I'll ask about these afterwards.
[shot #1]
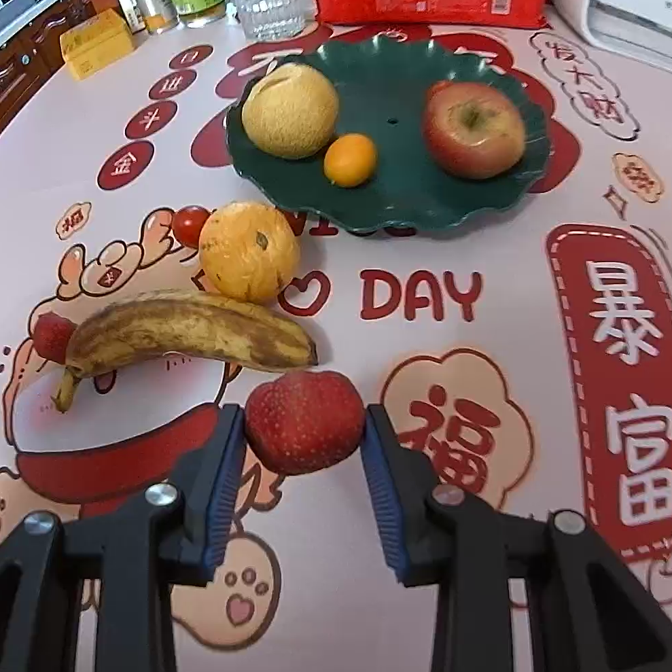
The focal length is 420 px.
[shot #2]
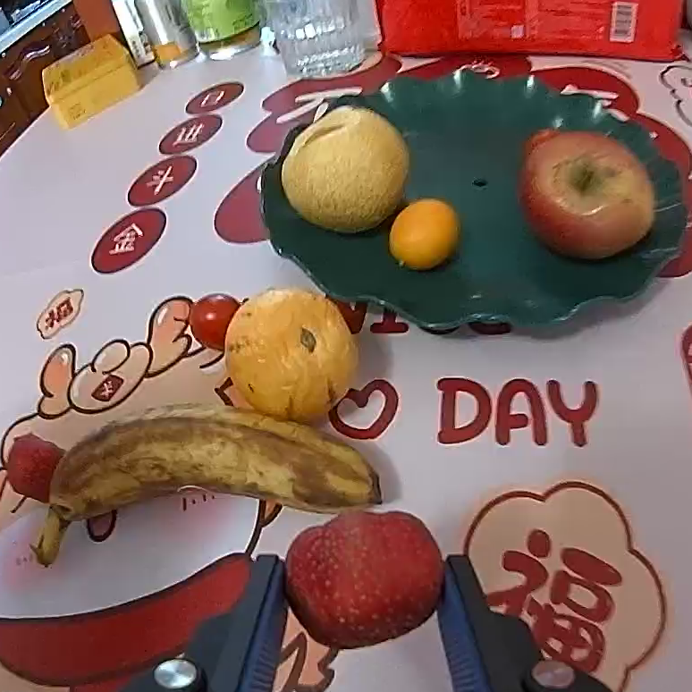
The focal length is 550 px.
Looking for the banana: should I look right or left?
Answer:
Left
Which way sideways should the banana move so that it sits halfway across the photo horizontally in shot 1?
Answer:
Right
